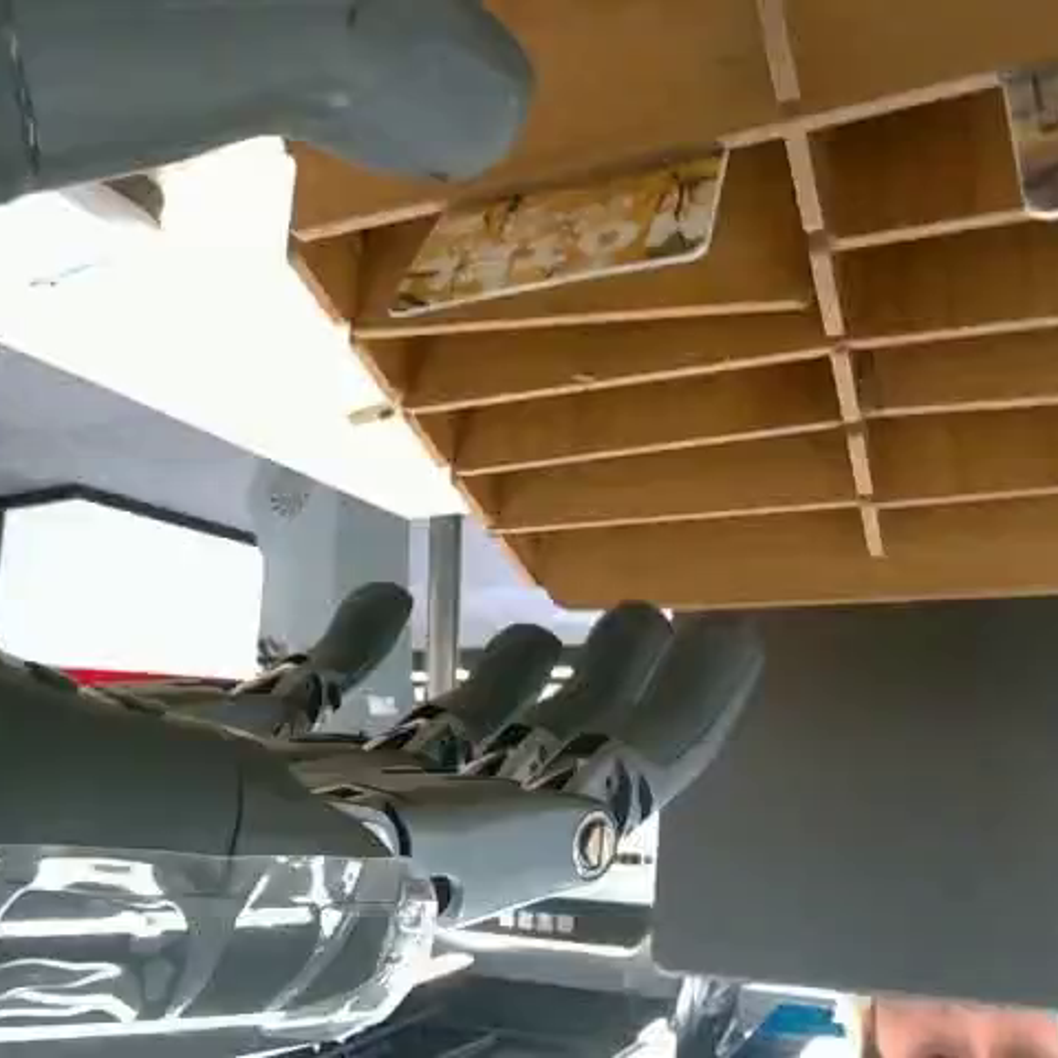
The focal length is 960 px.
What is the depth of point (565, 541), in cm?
28.4
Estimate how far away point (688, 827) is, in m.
0.30
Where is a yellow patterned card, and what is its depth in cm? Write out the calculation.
Position in the image: (558, 236)
Opposite edges: (408, 269), (717, 205)
Apparent span = √((717 - 408)² + (269 - 205)²) = 316 px
True span ≈ 5.4 cm
Depth = focal length × true span / apparent span = 960 × 5.4 / 316 = 16.4 cm
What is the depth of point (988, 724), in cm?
28.8
